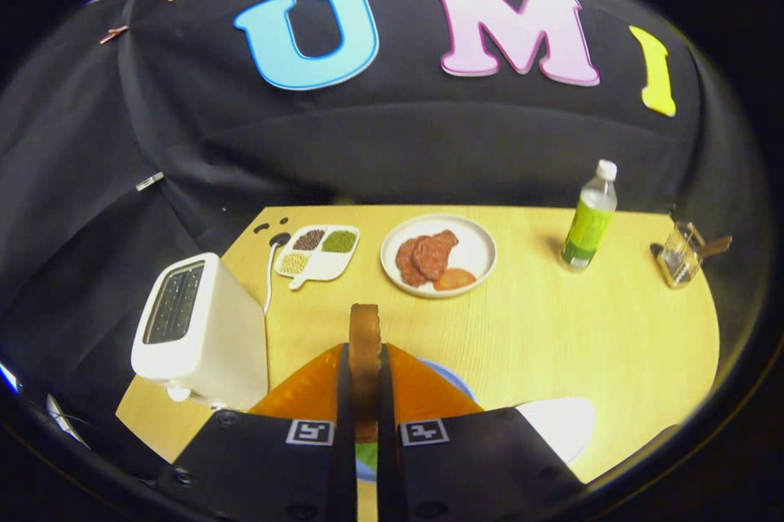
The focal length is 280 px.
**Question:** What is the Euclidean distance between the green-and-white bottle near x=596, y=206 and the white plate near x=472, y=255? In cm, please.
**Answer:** 23.7 centimetres or so.

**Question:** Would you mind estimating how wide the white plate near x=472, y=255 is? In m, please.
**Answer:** 0.202 metres, roughly.

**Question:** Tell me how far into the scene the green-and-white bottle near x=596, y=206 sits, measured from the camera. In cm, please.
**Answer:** The green-and-white bottle near x=596, y=206 sits about 29.1 centimetres away.

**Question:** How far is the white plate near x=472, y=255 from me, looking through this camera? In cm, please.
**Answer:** About 46.4 centimetres from the camera.

